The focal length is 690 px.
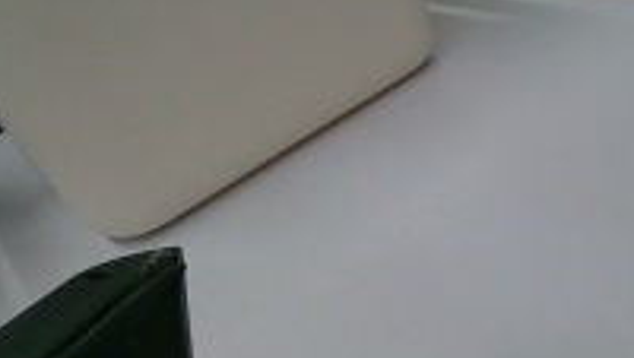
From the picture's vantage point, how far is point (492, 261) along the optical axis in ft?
0.902

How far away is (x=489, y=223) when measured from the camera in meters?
0.295

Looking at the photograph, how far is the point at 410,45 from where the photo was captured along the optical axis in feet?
1.418

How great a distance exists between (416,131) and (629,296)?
0.178 m

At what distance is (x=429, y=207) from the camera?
323 millimetres

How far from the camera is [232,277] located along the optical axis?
0.335 m

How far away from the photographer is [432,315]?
262mm

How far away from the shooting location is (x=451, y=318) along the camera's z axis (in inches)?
10.12

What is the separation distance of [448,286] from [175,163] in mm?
169

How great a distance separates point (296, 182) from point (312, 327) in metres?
0.118

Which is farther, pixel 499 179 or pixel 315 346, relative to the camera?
pixel 499 179

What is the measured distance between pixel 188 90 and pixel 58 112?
5.9 cm

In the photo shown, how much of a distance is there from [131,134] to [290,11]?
0.103 meters

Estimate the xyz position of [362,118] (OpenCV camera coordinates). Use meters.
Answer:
(0.029, -0.036, 0.423)

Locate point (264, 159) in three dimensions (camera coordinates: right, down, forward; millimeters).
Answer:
(-27, -10, 405)

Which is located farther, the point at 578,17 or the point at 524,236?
the point at 578,17

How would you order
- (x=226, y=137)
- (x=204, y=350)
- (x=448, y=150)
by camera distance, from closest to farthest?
(x=204, y=350) < (x=448, y=150) < (x=226, y=137)

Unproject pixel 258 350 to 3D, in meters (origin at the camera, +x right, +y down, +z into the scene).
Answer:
(-0.023, 0.070, 0.286)

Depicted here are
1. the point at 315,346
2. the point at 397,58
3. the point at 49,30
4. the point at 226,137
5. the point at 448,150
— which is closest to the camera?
the point at 315,346

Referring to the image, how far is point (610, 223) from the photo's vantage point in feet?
0.870

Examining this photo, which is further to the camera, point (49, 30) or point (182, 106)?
point (182, 106)

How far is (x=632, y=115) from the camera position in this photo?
322mm

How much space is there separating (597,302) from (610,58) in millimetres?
193
